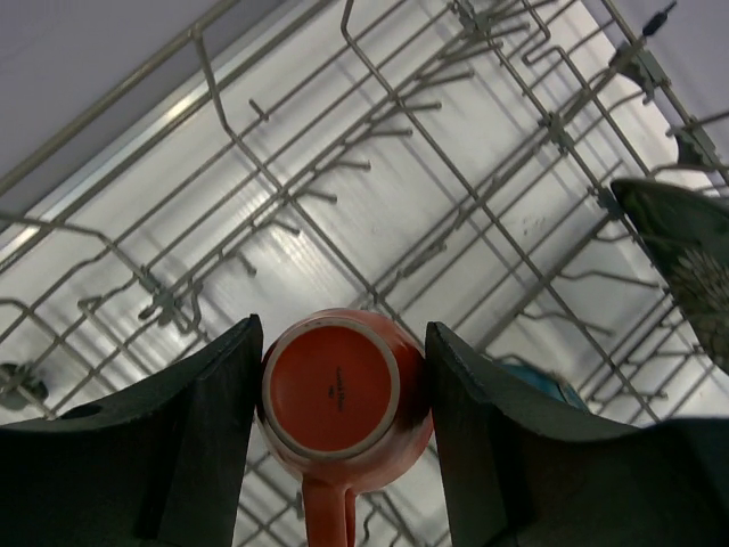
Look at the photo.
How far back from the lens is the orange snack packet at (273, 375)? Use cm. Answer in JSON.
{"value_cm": null}
Work out how far the surface at (150, 432) is from the camera's viewpoint. Use cm. Answer in JSON.
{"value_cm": 7}
Distance of the surface at (460, 394) from the lens? Use cm. Answer in JSON.
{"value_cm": 10}
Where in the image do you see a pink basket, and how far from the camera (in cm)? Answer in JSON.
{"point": null, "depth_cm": null}
